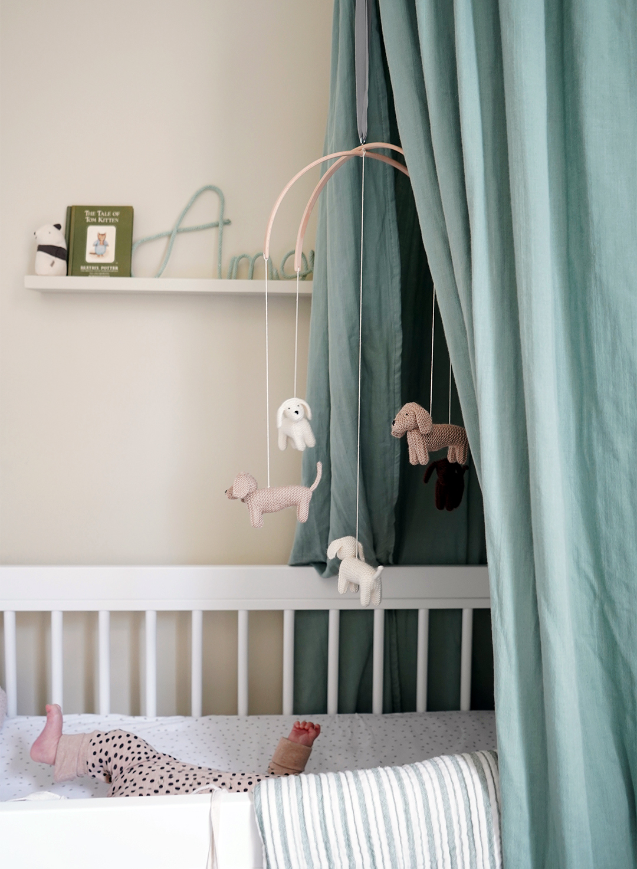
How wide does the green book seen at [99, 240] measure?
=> 0.4 ft
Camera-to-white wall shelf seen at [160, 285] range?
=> 4.8 ft
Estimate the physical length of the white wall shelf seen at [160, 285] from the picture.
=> 1.7 ft
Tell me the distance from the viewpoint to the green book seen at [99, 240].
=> 4.9 ft
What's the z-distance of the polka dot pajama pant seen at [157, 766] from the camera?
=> 3.7 ft
